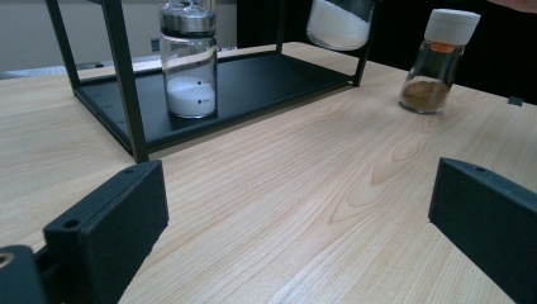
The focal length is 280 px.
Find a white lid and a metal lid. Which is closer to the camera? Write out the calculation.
White lid: at (454, 28), depth ≈ 36.0 cm
Metal lid: at (188, 20), depth ≈ 27.9 cm
Depths: 27.9 < 36.0
Closer: metal lid
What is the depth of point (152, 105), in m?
0.35
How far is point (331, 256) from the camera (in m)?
0.20
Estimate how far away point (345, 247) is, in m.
0.20
